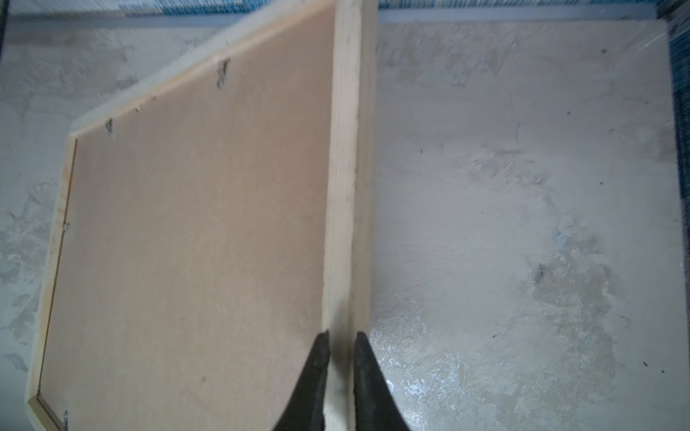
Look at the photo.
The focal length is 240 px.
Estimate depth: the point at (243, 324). approx. 13.6 centimeters
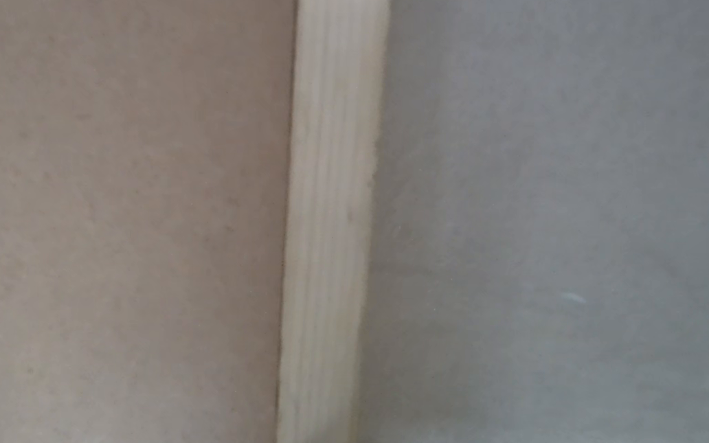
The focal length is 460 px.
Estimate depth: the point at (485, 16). approx. 9.5 centimeters
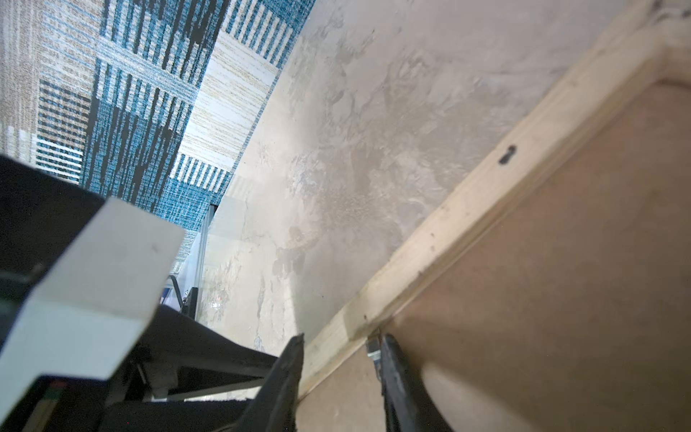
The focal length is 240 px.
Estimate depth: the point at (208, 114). approx. 49.8 centimeters
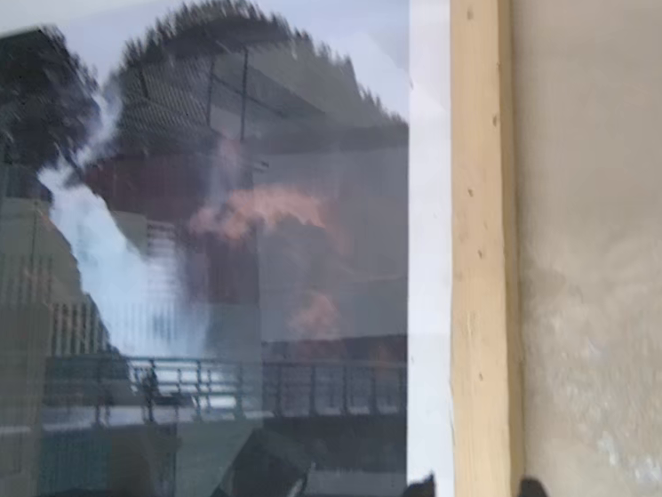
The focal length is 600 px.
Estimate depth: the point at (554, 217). approx. 21.4 centimeters
